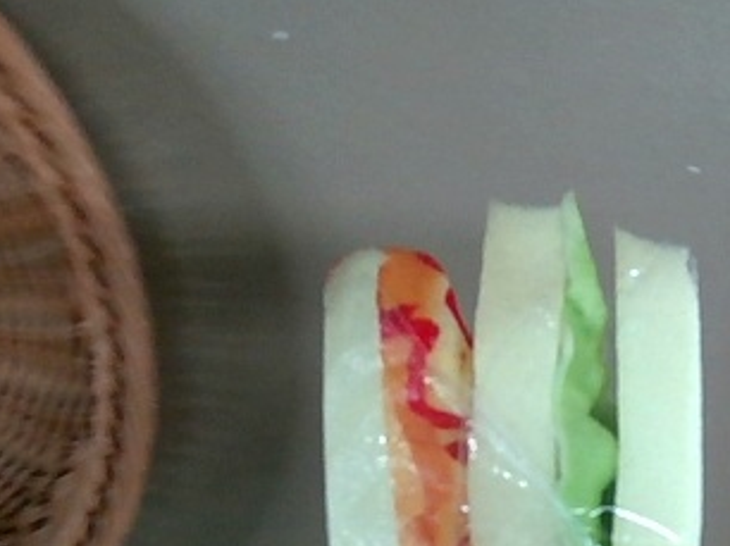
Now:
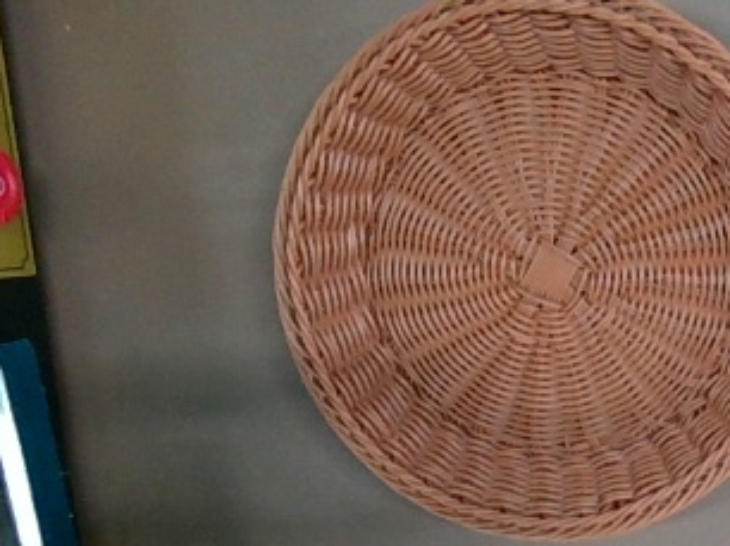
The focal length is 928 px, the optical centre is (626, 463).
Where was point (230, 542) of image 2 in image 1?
out of view
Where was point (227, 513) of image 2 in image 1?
out of view
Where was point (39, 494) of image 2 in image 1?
out of view
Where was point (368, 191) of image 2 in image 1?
out of view
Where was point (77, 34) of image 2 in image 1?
out of view
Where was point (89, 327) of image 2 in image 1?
out of view
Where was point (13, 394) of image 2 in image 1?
out of view
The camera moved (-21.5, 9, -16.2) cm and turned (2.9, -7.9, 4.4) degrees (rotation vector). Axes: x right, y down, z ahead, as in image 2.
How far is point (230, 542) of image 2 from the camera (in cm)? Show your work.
Match in image 1: out of view, so can't triangulate
Depth by eye ≈ 60.7 cm
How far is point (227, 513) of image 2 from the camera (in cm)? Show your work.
Match in image 1: out of view, so can't triangulate
Depth by eye ≈ 60.1 cm
